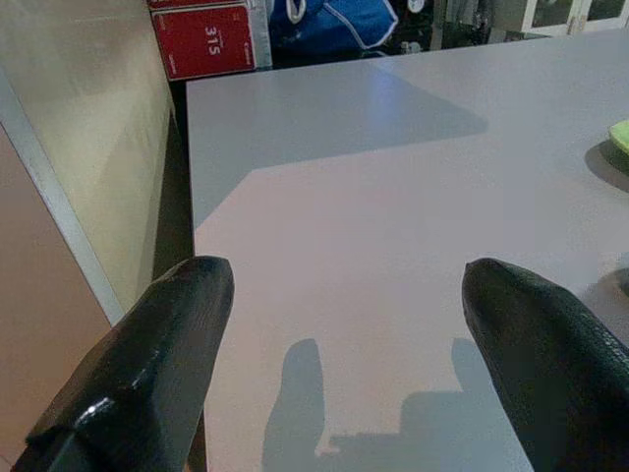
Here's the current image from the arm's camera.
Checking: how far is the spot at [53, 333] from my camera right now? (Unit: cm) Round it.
about 21 centimetres
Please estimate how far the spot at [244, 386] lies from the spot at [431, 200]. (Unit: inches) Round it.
about 8 inches
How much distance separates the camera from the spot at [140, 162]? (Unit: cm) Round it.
about 36 centimetres
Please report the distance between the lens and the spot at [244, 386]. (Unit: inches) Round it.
about 7 inches
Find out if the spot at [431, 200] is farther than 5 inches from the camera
yes
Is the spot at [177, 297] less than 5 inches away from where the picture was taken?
yes
